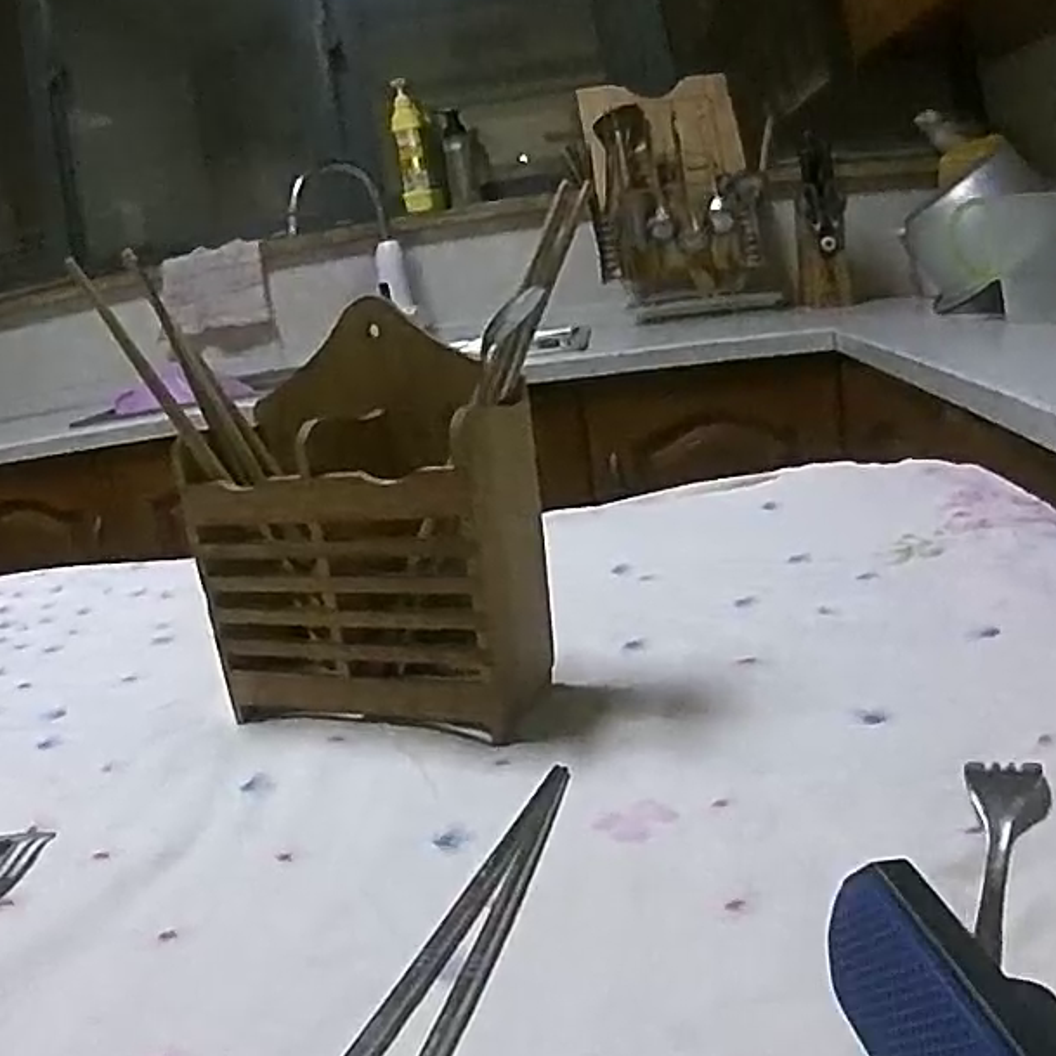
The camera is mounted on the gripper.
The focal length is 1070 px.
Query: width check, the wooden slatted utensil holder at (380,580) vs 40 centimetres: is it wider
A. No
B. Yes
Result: A.
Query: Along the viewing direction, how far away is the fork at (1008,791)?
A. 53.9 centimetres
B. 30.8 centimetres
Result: B.
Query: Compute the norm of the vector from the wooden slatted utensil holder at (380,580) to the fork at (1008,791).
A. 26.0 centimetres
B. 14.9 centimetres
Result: A.
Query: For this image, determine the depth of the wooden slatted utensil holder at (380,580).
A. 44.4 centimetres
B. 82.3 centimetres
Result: A.
